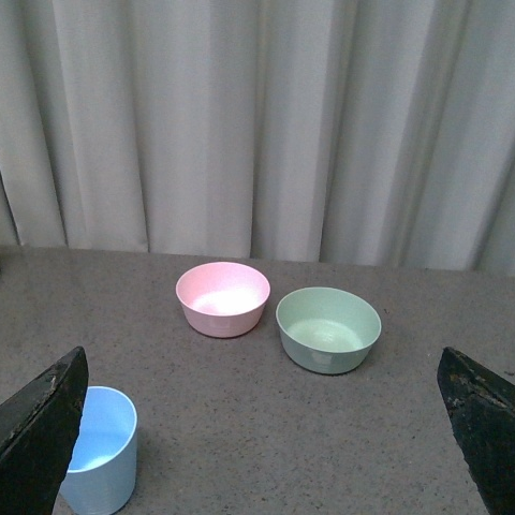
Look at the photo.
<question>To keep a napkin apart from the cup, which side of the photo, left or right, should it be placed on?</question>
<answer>right</answer>
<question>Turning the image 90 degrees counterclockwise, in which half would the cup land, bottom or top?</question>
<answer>bottom</answer>
